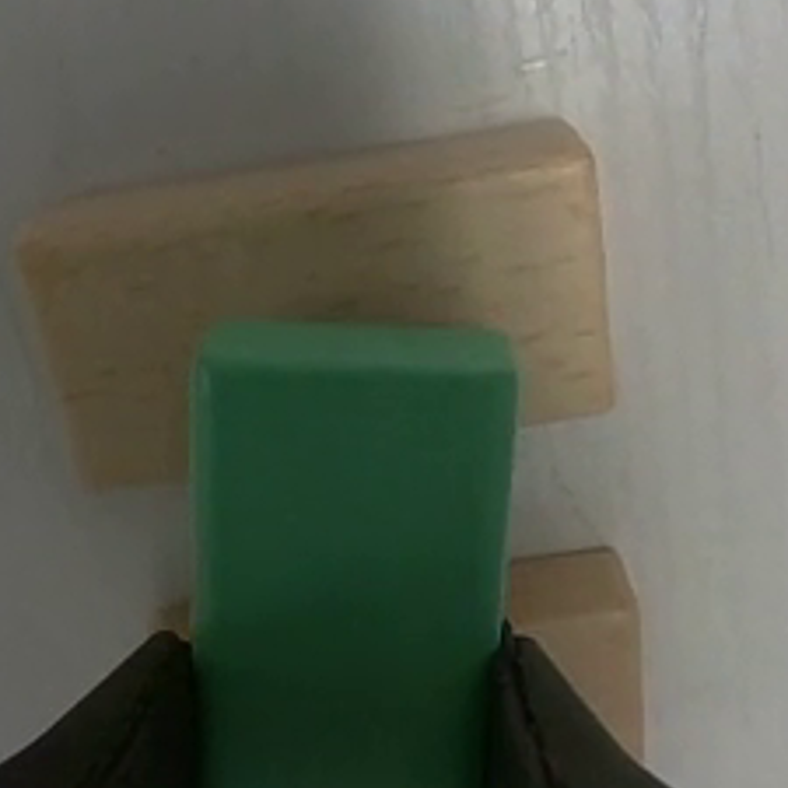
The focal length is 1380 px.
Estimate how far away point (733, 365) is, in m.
0.164
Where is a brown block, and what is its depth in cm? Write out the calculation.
Pixel: (474, 229)
Edges: (46, 350), (599, 262)
Span in pixels = √((599 − 46)² + (350 − 262)²) = 560 px
Physical span ≈ 5.8 cm
Distance = focal length × physical span / span in pixels = 1380 × 5.8 / 560 = 14.3 cm
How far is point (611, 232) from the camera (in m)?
0.155
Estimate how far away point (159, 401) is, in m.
0.145
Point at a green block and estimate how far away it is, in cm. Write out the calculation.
Pixel: (348, 443)
Edges: (195, 610), (500, 622)
Span in pixels = √((500 − 195)² + (622 − 610)²) = 305 px
Physical span ≈ 3.0 cm
Distance = focal length × physical span / span in pixels = 1380 × 3.0 / 305 = 13.6 cm
